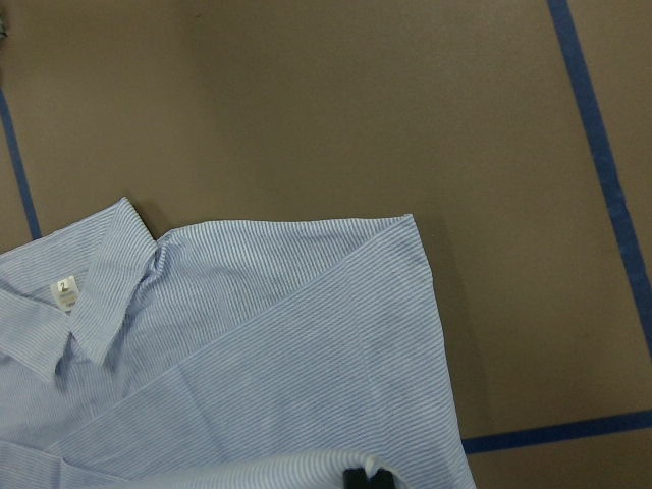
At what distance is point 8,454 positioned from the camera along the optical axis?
382mm

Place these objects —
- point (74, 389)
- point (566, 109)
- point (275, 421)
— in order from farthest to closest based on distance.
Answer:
point (74, 389)
point (275, 421)
point (566, 109)

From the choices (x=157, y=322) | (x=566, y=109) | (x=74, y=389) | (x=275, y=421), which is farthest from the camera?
(x=74, y=389)

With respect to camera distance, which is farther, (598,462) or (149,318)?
(149,318)

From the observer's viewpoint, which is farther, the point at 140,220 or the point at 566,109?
the point at 140,220

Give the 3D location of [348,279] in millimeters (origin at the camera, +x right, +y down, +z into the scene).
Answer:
(14, 23, 299)

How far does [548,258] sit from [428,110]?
0.112 m

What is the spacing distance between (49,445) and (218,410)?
0.523ft

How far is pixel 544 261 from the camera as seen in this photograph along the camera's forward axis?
0.894ft

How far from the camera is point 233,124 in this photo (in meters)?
0.321

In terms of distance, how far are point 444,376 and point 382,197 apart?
11.5 cm

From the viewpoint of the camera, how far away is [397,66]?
11.41 inches

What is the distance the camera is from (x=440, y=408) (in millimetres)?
281

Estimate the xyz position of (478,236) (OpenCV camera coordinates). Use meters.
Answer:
(0.090, -0.004, 0.281)

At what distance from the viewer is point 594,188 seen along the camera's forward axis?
26.4cm

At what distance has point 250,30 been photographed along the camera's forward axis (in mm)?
316

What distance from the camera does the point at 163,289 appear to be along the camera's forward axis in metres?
0.339

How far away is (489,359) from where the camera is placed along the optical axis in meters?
0.283

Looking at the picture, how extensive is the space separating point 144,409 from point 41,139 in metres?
0.223

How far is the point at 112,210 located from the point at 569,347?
32.0 cm

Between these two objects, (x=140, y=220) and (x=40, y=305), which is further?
(x=40, y=305)

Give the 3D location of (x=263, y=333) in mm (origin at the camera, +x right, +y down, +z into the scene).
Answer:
(-43, 61, 319)

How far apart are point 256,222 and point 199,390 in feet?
0.419
